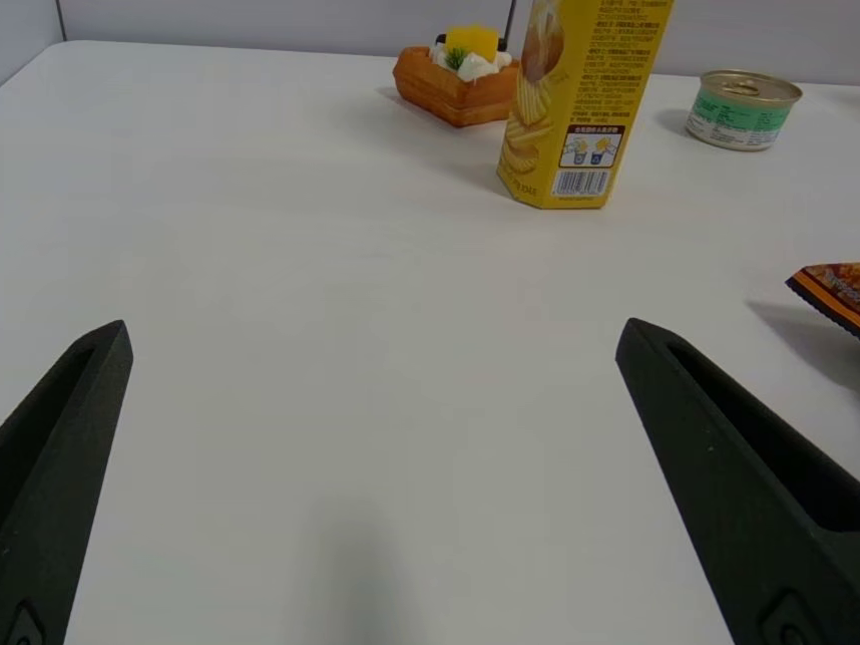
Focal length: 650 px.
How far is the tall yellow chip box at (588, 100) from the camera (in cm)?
35.1
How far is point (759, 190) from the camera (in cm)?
41.7
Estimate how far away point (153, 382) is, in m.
0.256
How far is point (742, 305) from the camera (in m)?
0.315
